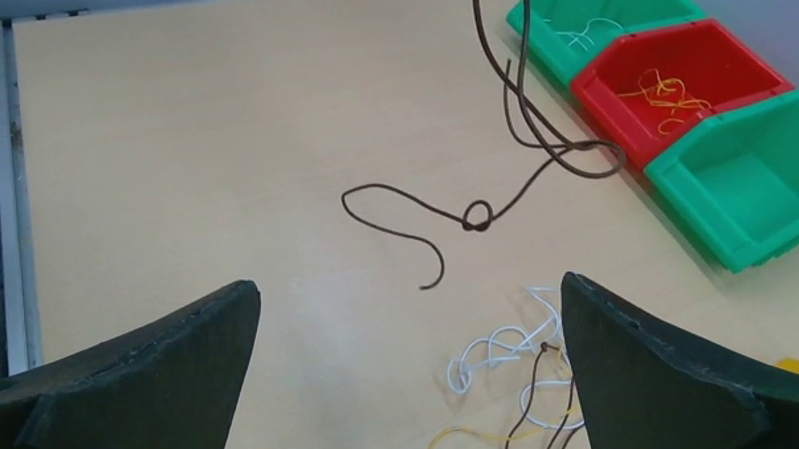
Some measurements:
To center the gripper on the small knot @ (481, 227), go left or right?
A. left
B. right
B.
How far is the small knot @ (481, 227) in front of your fingers, counting only the gripper's forward direction?
A. 199 millimetres
B. 295 millimetres
A.
